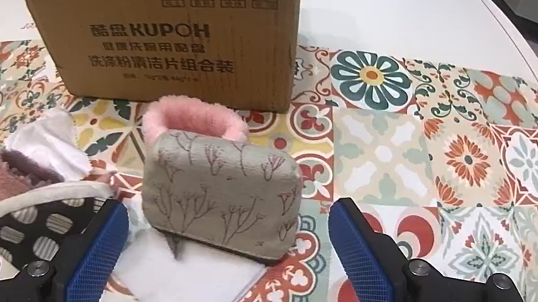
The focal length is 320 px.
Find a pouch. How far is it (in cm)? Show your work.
Position in the image: (221, 193)
Opposite edges: (143, 171), (297, 213)
Size in pixels = √((297 - 143)² + (213 - 171)²) = 160 px
Actual size ≈ 9.6 cm
Distance = focal length · actual size / size in pixels = 320 · 9.6 / 160 = 19.2 cm
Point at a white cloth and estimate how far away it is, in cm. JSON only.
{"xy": [48, 139], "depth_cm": 26.8}
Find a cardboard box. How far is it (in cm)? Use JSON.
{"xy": [149, 5], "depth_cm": 21.7}
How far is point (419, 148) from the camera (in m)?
0.249
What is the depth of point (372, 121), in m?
0.273
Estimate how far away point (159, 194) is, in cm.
19.8
